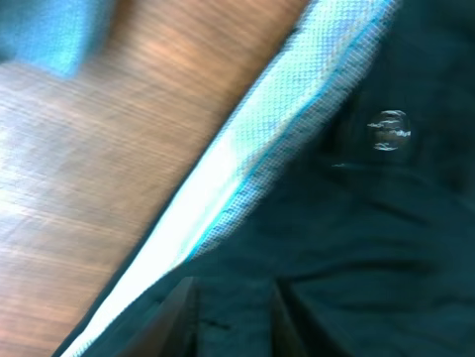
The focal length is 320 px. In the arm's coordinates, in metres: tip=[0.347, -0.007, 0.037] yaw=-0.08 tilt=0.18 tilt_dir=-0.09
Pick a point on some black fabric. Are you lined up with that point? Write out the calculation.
Black fabric: pixel (402, 236)
Where the gripper would land: (215, 212)
Error right in the picture ≈ 0.092 m
Error up in the picture ≈ -0.023 m
Picture right, in the arm's axes = (cos(yaw), sin(yaw)) = (cos(-0.08), sin(-0.08)) = (0.997, -0.080)
Picture up, in the arm's axes = (-sin(yaw), cos(yaw)) = (0.080, 0.997)
Move = error right · picture right + error up · picture up = 0.092 · (0.997, -0.080) + (-0.023) · (0.080, 0.997) = (0.090, -0.030) m
Goal = tip + move = (0.347, -0.007) + (0.090, -0.030) = (0.437, -0.037) m
Distance to move = √(0.090² + (-0.030)²) = 0.095 m
Lined up (within 0.02 m)? 0.095 ≥ 0.02, so no
